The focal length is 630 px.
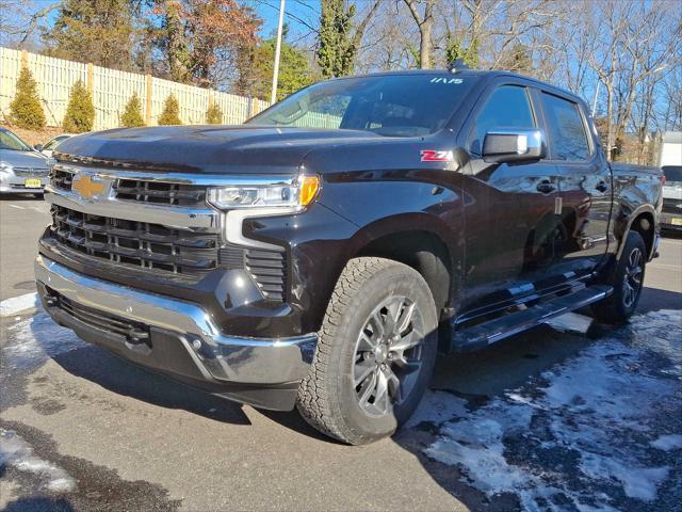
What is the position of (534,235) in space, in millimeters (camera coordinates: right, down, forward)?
(1263, -136, 4141)

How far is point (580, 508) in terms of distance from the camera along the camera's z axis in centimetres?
266

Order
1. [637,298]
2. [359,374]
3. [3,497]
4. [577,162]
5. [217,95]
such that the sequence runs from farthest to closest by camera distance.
[217,95] → [637,298] → [577,162] → [359,374] → [3,497]

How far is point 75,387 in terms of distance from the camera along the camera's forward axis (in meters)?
3.67

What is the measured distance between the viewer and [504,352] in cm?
485

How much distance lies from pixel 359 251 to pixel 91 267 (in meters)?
1.27

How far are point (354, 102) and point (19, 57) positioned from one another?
2280 cm

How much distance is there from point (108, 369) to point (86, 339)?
96 centimetres

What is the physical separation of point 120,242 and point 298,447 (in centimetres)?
129

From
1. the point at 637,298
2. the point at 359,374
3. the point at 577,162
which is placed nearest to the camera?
the point at 359,374

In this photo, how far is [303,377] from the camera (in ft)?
8.70

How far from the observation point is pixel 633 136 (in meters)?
53.3

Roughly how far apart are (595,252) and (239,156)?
3.46m

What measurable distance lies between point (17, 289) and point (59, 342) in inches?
69.0

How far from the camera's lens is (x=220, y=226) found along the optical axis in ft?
8.39

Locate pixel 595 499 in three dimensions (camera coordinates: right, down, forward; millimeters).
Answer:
(1101, 1055, 2746)

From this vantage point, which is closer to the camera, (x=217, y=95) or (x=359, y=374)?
(x=359, y=374)

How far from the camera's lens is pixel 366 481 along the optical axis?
2.80m

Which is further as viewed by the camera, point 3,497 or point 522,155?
point 522,155

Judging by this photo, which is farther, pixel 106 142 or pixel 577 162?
pixel 577 162

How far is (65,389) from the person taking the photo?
3.63 metres

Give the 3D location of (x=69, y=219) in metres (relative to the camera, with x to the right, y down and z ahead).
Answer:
(-1.39, -0.19, 3.25)

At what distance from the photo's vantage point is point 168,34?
121 feet
